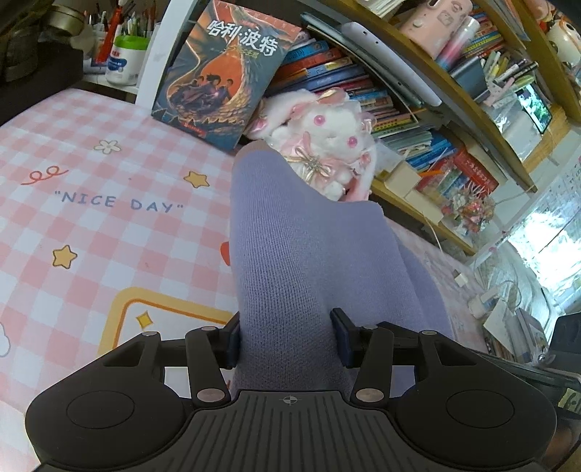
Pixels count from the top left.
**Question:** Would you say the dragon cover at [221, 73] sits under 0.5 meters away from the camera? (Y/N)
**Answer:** Y

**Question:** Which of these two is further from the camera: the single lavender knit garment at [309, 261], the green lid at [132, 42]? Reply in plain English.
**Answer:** The green lid is the farther one.

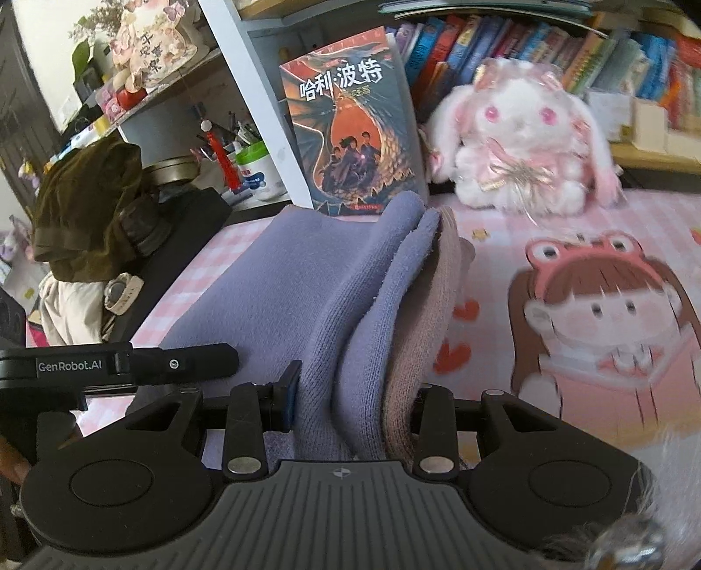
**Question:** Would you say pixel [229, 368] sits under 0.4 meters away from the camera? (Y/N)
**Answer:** Y

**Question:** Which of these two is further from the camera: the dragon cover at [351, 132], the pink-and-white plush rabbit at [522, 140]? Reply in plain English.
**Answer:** The dragon cover is the farther one.

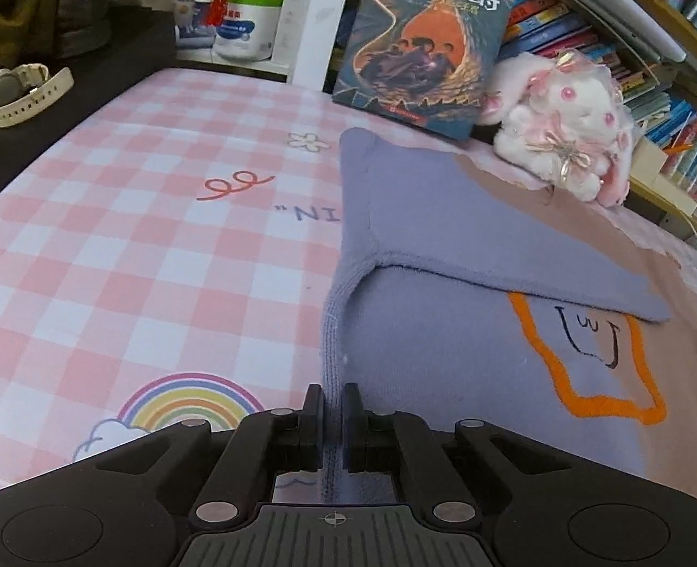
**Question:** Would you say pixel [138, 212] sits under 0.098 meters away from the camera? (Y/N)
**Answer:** N

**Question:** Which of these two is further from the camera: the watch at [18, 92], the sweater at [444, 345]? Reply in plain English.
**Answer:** The watch is the farther one.

